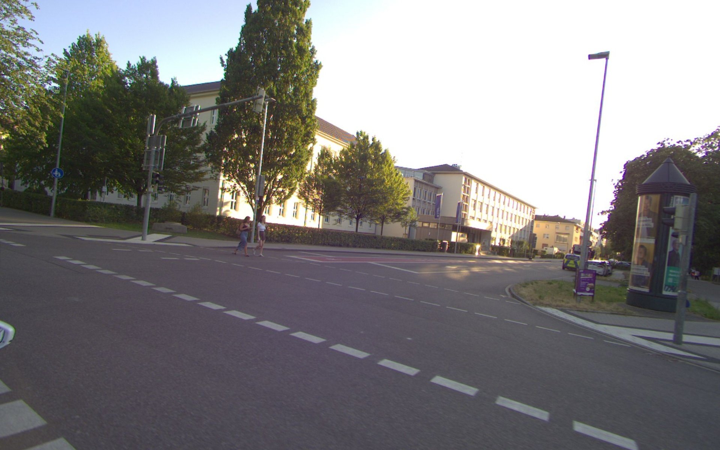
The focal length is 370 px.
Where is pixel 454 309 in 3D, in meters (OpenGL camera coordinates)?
(2.37, -1.82, -9.41)

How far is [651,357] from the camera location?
7.21 meters

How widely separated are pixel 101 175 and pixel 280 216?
22.3 meters

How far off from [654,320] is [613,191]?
29.9 m

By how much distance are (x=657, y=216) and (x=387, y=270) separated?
33.7 ft

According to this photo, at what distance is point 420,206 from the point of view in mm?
65742

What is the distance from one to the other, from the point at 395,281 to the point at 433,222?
1699 inches

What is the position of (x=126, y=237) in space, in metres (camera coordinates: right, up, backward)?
(-11.09, -0.09, -17.48)

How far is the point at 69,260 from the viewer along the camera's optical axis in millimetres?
9012

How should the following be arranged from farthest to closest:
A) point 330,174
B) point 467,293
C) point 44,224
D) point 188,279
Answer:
point 330,174 > point 44,224 > point 467,293 > point 188,279

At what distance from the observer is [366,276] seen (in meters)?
13.8

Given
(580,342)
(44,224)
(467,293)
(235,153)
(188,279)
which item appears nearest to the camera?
(580,342)

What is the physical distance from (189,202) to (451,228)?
34.6 meters

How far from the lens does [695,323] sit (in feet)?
39.4

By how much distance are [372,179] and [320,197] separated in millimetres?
6059

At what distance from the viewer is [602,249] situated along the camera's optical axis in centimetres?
3301

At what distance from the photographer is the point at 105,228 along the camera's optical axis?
20.0 m

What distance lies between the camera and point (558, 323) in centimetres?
972

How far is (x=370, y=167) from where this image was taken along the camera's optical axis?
36.6 m

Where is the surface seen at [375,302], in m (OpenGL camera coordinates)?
(0.32, -1.53, -8.72)

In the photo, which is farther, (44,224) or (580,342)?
(44,224)

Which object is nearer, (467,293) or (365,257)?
(467,293)

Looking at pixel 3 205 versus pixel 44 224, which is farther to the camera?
pixel 3 205
